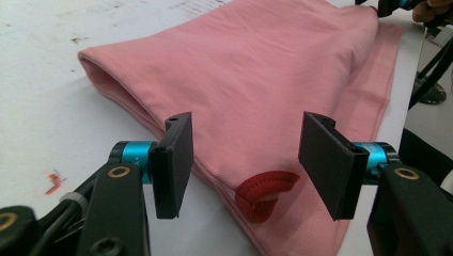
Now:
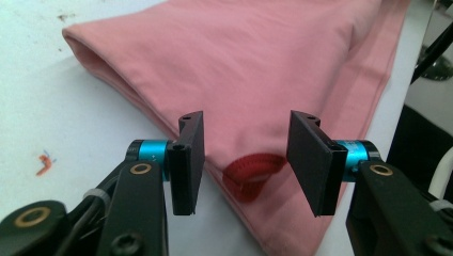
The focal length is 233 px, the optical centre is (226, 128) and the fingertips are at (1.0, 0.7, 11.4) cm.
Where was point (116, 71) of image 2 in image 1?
[128, 92]
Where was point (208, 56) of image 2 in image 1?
[216, 78]
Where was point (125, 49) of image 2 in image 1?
[138, 71]
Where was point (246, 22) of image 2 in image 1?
[250, 48]
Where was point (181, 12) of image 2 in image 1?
[189, 37]
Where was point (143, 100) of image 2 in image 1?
[155, 121]
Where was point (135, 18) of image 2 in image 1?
[147, 42]
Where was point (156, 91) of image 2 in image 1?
[167, 112]
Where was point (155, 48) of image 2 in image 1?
[167, 71]
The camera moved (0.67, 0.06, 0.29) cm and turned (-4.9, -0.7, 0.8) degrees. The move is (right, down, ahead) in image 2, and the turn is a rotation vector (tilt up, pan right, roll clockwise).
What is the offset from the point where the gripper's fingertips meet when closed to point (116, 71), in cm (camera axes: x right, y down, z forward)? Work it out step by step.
Same point in image 1: (128, 92)
Lens distortion: small
Without the rotation = (128, 92) rotated by (4.9, 0.7, -0.8) degrees = (129, 73)
Disparity in x = 129 - 116 = 13 px
Pixels from centre = 129 - 226 = -97 px
Depth = (focal length * move right - pixels from centre * move ahead) / disparity = (233 * 0.67 - (-97) * 0.29) / 13 = (156.11 - (-28.13)) / 13 = 184.24 / 13 = 14.2 cm
Right of the camera = (x - centre x) * depth / focal length = (116 - 226) * 14.2 / 233 = -6.7 cm
Down from the camera = (y - centre y) * depth / focal length = (71 - 128) * 14.2 / 233 = -3.5 cm
From the fingertips = (right, down, depth) - fingertips = (-6.7, -3.5, 14.2) - (1.0, 0.7, 11.4) = (-7.7, -4.2, 2.8) cm
Between the fingers? no
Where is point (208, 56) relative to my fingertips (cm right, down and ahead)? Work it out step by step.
Same point in image 1: (216, 78)
Lens distortion: small, but the shift is too small to rely on once the turn is undone
Estimated depth ≈ 17.3 cm
Right of the camera = (x - centre x) * depth / focal length = (208 - 226) * 17.3 / 233 = -1.3 cm
Down from the camera = (y - centre y) * depth / focal length = (56 - 128) * 17.3 / 233 = -5.3 cm
From the fingertips = (right, down, depth) - fingertips = (-1.3, -5.3, 17.3) - (1.0, 0.7, 11.4) = (-2.3, -6.0, 5.9) cm
Between the fingers? no
